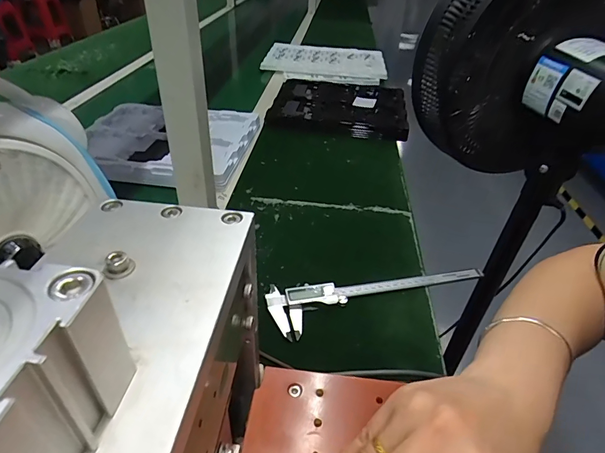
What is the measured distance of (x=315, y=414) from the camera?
0.25 m

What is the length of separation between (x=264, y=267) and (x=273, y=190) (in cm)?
19.6

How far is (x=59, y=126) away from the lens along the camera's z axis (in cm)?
34.2

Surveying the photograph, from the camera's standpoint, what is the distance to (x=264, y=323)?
433mm

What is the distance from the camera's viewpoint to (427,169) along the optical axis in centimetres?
85.4

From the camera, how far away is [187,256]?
0.17m

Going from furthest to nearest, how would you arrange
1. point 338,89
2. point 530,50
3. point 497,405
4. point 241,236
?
point 338,89
point 530,50
point 497,405
point 241,236

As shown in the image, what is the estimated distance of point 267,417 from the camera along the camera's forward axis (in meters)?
0.25

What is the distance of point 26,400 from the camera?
76mm

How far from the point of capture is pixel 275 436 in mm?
238

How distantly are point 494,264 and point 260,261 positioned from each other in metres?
0.49

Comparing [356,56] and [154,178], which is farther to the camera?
[356,56]

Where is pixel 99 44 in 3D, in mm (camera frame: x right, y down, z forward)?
(-686, -615, 1316)

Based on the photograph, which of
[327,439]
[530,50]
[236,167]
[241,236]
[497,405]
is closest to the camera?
[241,236]

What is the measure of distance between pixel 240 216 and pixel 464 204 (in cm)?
83.0

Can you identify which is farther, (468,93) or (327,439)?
(468,93)

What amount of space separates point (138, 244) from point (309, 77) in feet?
3.55

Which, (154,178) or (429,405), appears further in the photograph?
(154,178)

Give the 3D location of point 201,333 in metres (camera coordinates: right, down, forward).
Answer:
(-0.034, 0.037, 0.133)

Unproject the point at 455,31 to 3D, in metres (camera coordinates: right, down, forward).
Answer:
(0.216, -0.275, 0.550)

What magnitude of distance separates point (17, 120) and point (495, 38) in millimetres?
592

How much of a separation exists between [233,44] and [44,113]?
222.4 cm

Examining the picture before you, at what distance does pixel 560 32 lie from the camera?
1.796ft
